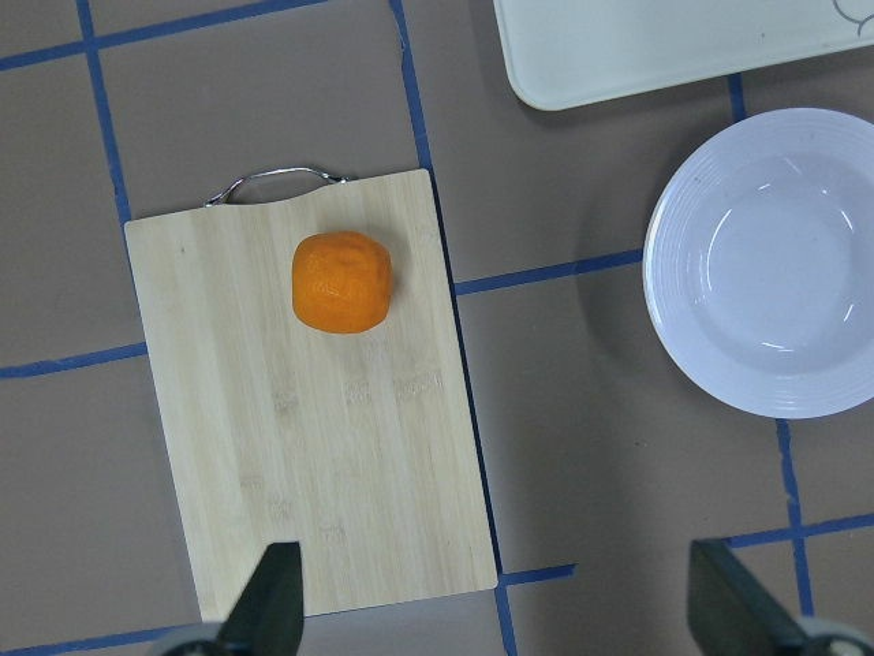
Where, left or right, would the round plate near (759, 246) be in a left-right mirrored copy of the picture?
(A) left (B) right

(A) left

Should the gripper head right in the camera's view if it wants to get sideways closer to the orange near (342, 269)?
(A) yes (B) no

(B) no

